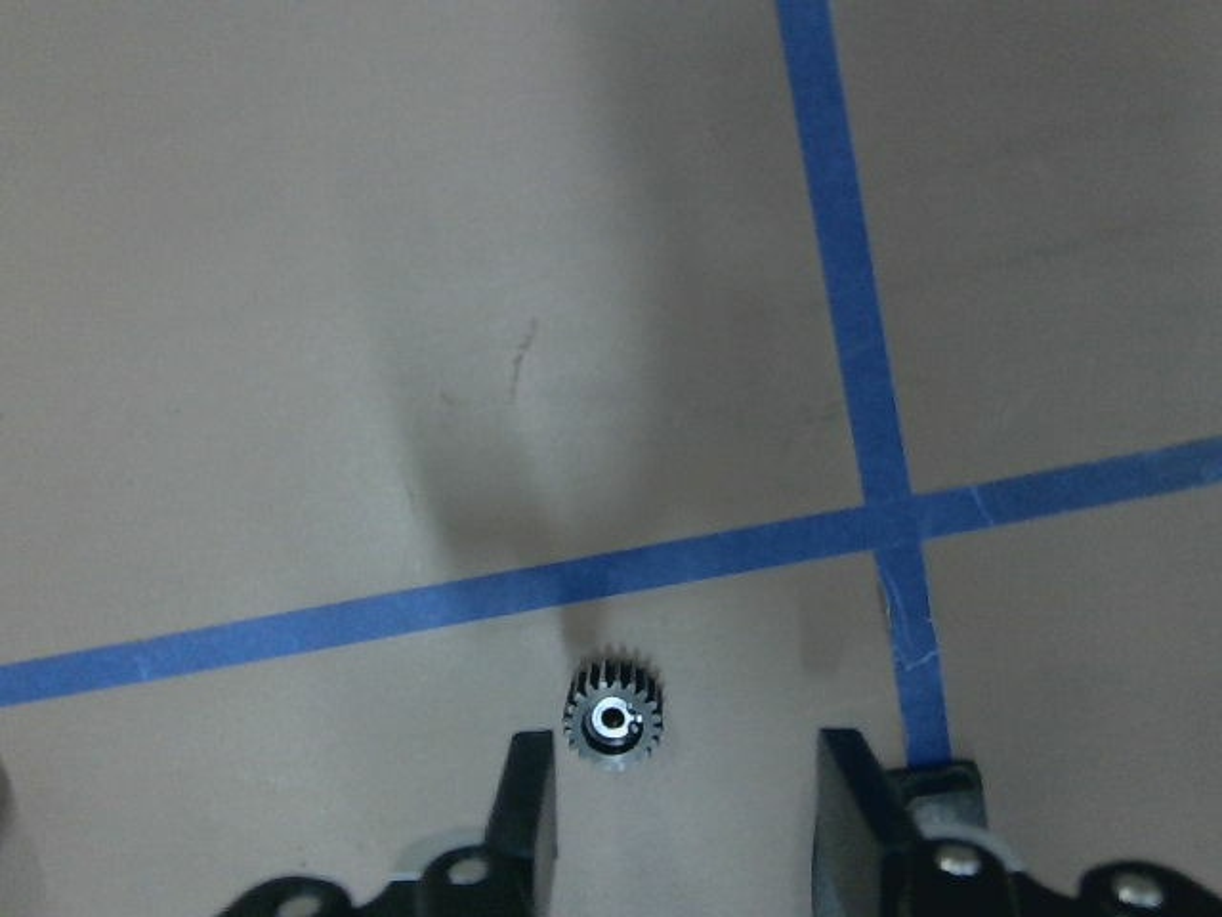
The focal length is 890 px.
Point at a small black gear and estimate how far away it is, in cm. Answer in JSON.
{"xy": [613, 707], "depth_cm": 19.5}
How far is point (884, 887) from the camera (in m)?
0.116
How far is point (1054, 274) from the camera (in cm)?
18.1
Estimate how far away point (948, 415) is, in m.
0.187
